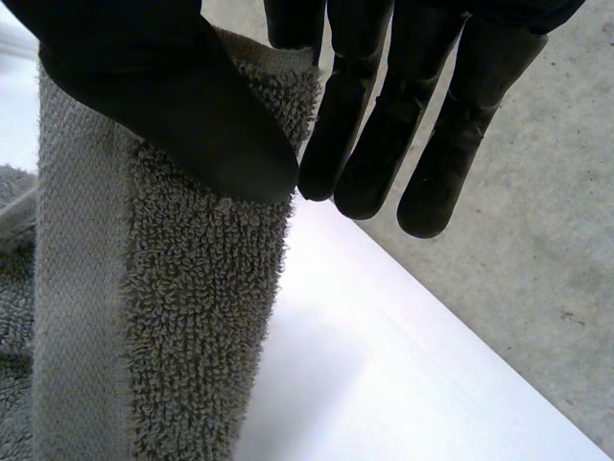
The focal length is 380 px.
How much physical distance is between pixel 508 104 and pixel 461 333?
327 mm

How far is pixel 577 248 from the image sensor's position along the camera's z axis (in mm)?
491

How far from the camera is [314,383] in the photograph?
31.6cm

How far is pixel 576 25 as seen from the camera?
0.471 metres

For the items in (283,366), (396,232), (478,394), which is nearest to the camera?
(283,366)

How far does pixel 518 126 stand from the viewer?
51.3cm

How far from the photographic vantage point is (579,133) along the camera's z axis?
0.479 meters

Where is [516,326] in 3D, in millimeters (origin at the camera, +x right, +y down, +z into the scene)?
(305, 141, 537)

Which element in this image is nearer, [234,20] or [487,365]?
[487,365]

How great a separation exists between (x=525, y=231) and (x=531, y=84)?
0.653 feet

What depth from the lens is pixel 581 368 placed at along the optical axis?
0.500 m

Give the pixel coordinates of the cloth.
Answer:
(163, 317)

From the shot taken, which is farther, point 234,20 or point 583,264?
point 234,20

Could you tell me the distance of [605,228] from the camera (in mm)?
474

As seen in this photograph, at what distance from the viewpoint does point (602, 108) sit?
46.4 centimetres

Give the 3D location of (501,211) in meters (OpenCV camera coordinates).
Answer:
(0.280, -0.022, 0.534)

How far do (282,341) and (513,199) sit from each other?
15.37 inches

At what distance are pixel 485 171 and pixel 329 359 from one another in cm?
36.6
